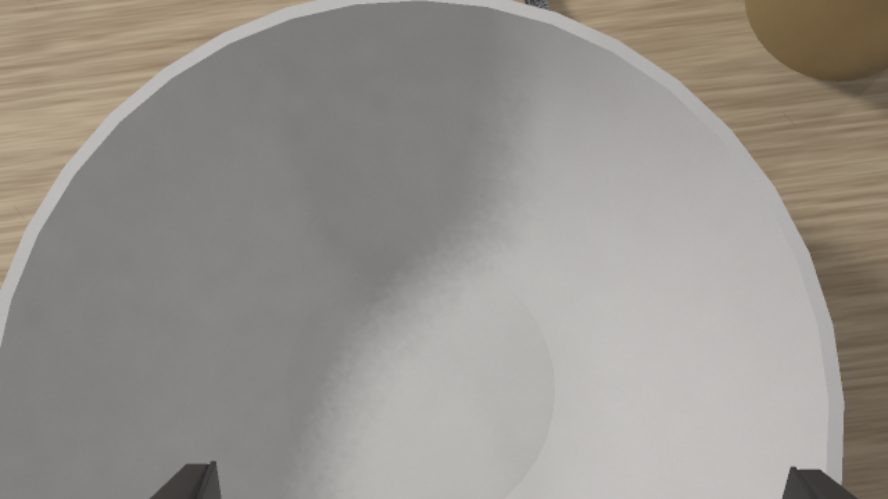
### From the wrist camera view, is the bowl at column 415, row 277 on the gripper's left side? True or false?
True

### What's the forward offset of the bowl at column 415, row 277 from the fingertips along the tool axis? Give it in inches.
4.0 in

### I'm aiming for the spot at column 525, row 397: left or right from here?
Right

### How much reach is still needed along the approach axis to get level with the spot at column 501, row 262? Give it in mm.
104 mm

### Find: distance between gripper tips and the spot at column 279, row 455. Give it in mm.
108 mm

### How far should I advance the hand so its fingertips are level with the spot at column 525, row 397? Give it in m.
0.083 m

